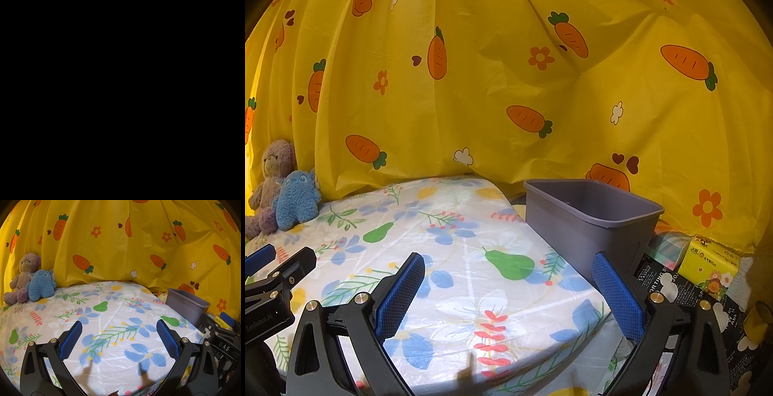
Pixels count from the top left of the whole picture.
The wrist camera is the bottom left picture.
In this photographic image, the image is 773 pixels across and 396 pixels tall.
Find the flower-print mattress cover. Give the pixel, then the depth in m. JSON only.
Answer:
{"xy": [105, 314], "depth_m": 0.333}

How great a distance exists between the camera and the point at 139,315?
0.342 meters

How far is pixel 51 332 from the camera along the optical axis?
0.210m

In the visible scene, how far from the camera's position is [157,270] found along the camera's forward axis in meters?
0.679

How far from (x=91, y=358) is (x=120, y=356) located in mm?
70

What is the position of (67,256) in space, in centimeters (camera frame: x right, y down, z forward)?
(-28.6, -21.8, 40.8)

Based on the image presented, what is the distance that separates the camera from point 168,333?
0.253 ft

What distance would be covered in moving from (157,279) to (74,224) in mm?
736

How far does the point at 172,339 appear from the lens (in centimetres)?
6.8

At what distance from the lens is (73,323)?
26.9 cm

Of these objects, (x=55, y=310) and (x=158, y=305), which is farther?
(x=158, y=305)

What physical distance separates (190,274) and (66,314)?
2.606 feet

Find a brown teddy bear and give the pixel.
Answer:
(22, 275)

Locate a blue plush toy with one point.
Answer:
(40, 286)

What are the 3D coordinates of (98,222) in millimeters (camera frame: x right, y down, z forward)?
(-133, -461, 431)

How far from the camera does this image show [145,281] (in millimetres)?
676

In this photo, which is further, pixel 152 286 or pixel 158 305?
pixel 152 286

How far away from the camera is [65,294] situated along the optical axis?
1.446 ft

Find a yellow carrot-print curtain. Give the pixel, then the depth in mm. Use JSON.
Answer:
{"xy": [120, 245], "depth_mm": 469}

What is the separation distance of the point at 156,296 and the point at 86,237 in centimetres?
65.2

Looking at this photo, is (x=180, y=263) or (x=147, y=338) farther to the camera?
(x=180, y=263)
